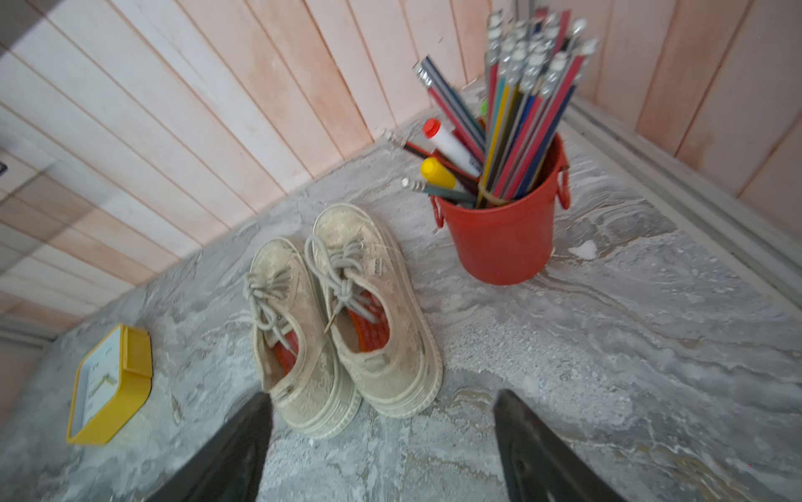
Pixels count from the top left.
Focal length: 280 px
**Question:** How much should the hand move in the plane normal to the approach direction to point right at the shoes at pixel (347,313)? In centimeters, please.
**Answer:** 3.6 centimeters left, then 8.0 centimeters down.

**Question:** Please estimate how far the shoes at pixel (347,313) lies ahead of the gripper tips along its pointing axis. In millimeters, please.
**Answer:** ~144 millimeters.

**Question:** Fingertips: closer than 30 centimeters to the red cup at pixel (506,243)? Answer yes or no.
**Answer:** Yes.

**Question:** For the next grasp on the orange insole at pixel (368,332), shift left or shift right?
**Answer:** Left.

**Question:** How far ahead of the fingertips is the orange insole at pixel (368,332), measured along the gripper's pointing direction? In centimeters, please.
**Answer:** ~13.2 centimeters.

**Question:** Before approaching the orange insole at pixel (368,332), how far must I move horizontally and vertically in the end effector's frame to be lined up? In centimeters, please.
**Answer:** 1.6 centimeters left, then 8.9 centimeters down.

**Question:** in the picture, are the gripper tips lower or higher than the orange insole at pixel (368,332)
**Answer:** Lower.

